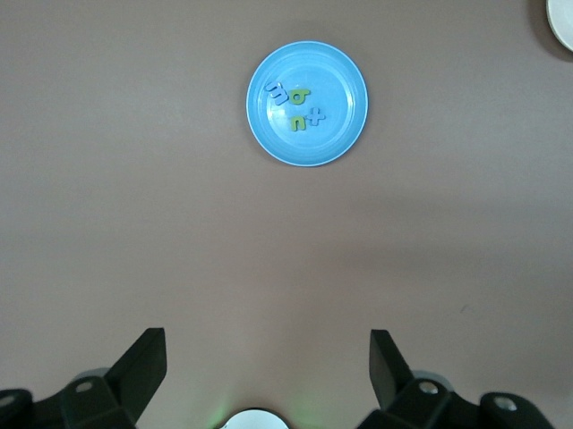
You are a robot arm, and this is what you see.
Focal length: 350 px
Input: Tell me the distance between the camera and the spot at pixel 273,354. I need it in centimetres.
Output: around 68.8 centimeters
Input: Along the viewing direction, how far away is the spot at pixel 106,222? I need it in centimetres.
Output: around 64.3 centimeters
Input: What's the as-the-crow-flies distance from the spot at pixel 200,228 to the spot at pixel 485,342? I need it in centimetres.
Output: around 59.2 centimeters
